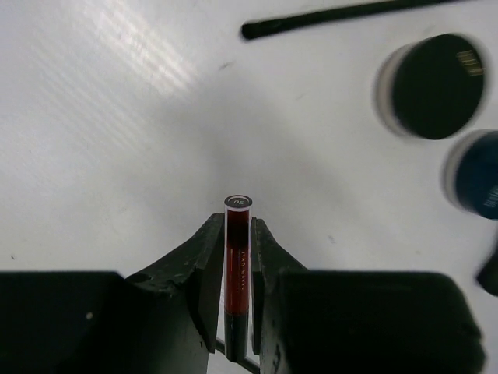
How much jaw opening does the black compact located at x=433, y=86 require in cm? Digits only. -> 6
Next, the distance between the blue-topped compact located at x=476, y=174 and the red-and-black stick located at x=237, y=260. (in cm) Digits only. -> 18
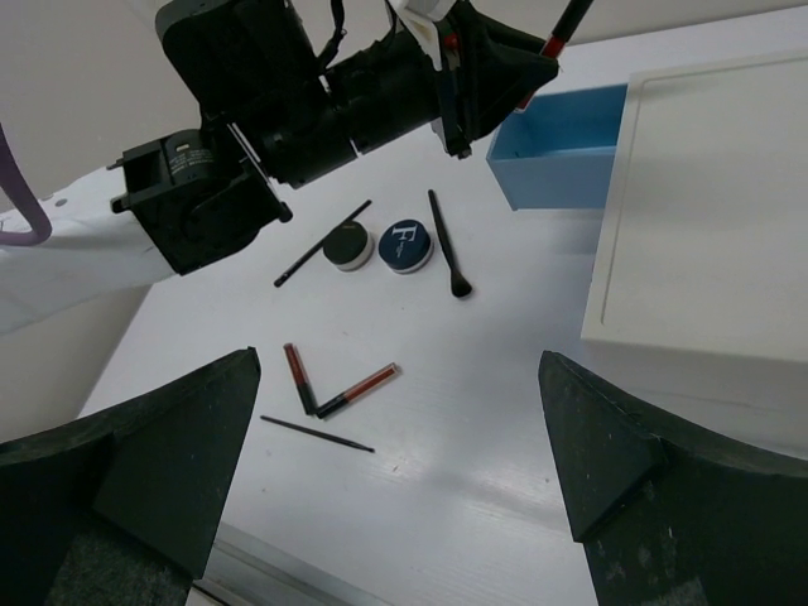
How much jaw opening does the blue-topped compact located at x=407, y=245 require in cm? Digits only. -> 6
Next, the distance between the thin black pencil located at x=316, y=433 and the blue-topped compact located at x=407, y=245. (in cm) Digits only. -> 23
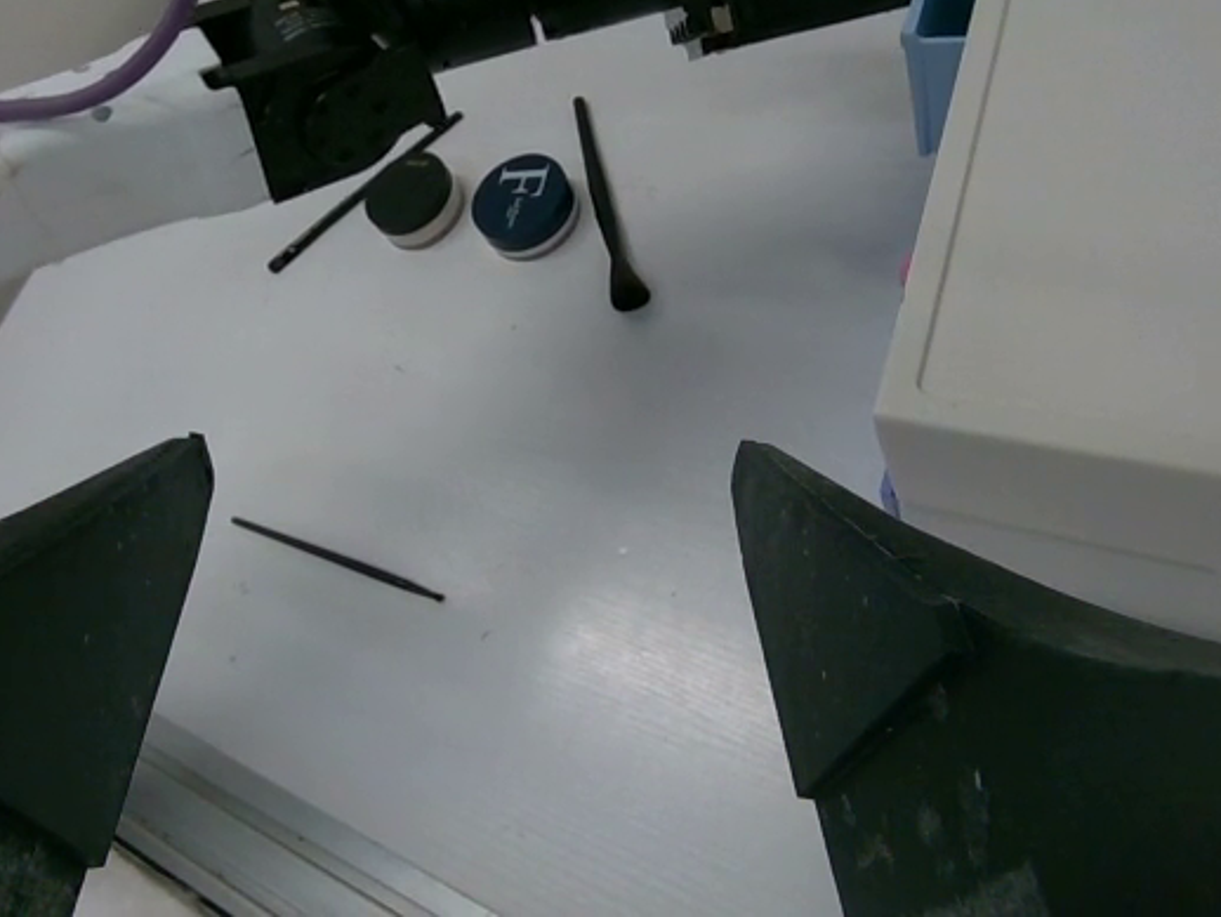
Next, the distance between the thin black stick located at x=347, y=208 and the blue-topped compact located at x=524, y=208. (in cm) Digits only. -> 16
